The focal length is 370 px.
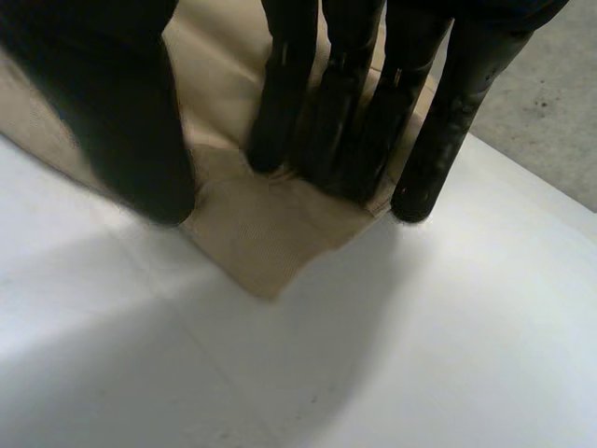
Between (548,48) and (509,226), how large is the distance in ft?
0.929

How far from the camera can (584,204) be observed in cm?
47.5

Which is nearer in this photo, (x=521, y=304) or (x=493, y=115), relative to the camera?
(x=521, y=304)

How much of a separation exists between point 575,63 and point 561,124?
7.4 centimetres

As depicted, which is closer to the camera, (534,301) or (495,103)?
(534,301)

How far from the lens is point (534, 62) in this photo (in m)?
0.475

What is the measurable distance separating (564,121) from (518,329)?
0.348 metres

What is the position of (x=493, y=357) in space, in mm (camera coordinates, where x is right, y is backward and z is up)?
(130, -238, -90)

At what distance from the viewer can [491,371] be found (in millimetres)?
230

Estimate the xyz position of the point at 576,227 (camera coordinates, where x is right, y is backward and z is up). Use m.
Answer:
(0.307, -0.398, -0.007)

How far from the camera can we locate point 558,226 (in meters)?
0.377

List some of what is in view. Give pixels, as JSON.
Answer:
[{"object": "shorts", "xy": [252, 233]}]

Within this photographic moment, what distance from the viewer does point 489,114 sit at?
52.0 centimetres

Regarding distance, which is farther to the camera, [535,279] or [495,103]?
[495,103]

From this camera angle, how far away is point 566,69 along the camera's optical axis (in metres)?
0.457

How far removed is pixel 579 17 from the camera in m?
0.439

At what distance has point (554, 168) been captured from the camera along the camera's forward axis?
487 mm

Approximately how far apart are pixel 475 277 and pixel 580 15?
1.267 ft
